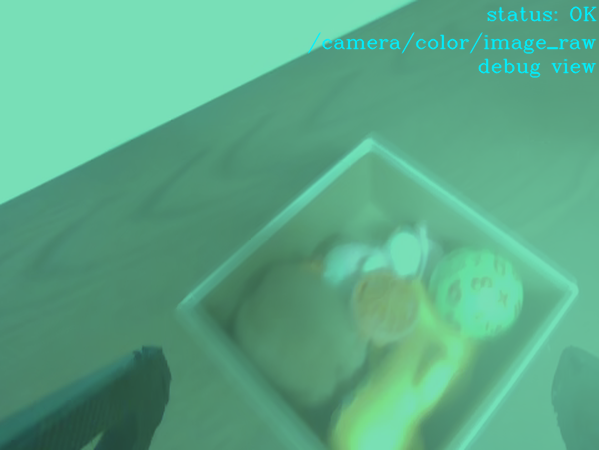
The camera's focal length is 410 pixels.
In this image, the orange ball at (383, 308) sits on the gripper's right.
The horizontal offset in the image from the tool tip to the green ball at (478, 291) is 84 millimeters right.
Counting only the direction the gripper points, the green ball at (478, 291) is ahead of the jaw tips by 153 millimeters.
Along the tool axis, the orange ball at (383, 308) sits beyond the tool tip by 164 millimeters.
